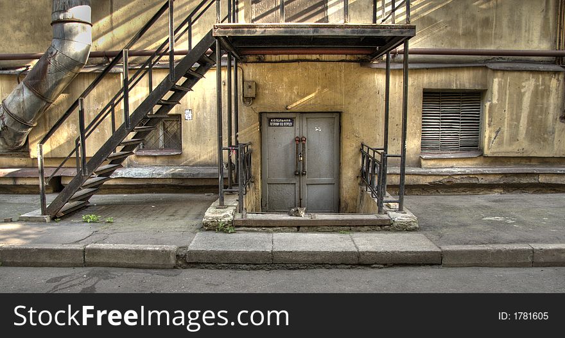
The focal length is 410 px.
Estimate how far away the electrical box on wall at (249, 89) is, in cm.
868.8
